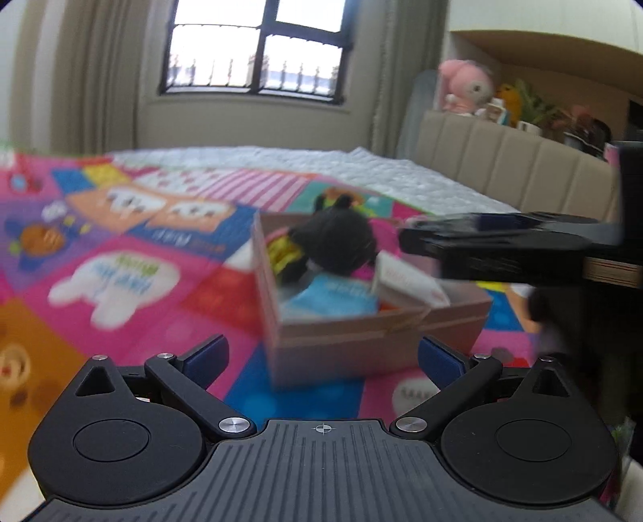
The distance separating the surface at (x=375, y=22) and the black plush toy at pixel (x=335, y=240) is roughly 2505 mm.
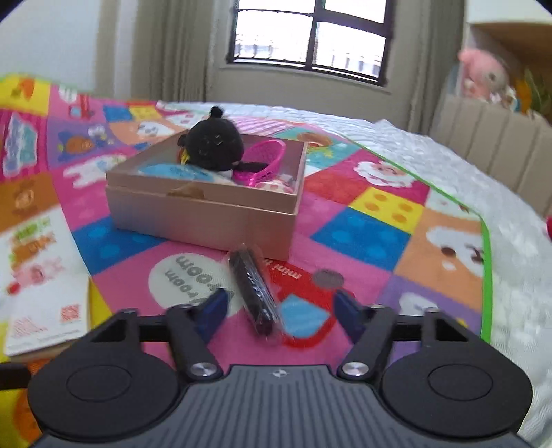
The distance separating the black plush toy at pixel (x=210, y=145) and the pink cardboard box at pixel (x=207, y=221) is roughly 122 mm.
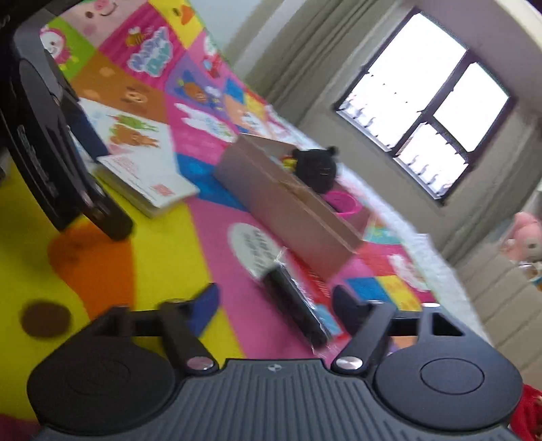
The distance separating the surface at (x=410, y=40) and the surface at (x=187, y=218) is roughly 2597 mm.
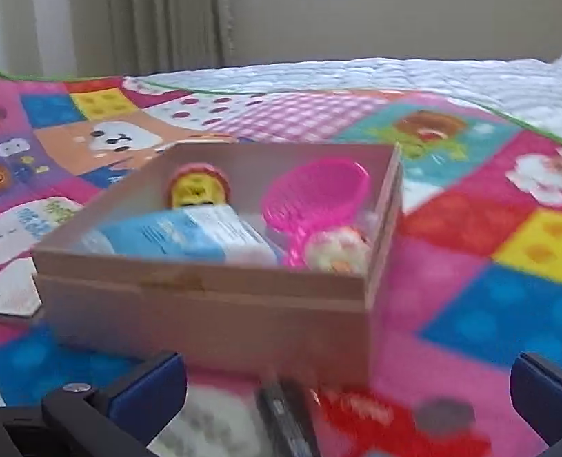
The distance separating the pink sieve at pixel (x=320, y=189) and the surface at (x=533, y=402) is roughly 291 mm.
